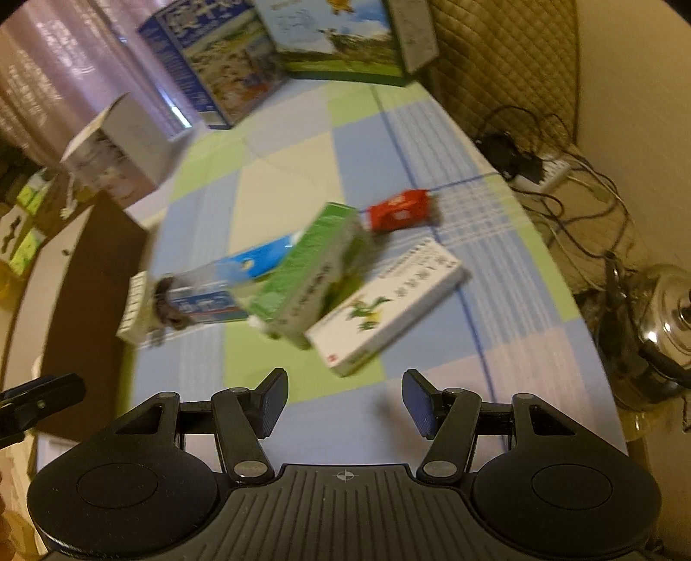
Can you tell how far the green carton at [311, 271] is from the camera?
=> 9.5 inches, roughly.
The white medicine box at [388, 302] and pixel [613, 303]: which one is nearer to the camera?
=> The white medicine box at [388, 302] is closer to the camera.
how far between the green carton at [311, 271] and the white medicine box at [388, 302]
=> That's roughly 2.4 inches.
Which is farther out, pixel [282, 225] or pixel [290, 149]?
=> Farther: pixel [290, 149]
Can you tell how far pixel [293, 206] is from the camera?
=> Estimated at 14.2 inches.
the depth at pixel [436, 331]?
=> 9.6 inches or so.
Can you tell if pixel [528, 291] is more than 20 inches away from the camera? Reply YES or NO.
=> NO.
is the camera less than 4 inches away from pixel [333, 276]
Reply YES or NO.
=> NO.
